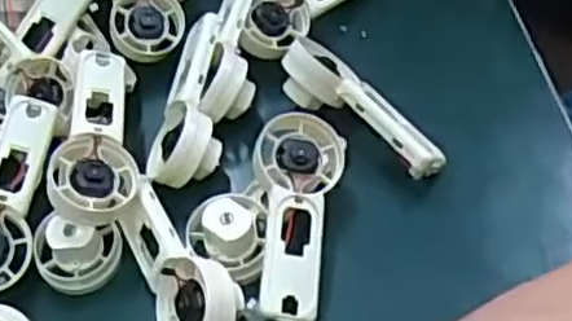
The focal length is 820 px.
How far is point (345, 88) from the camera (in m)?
0.378
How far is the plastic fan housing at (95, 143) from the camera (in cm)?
38.5
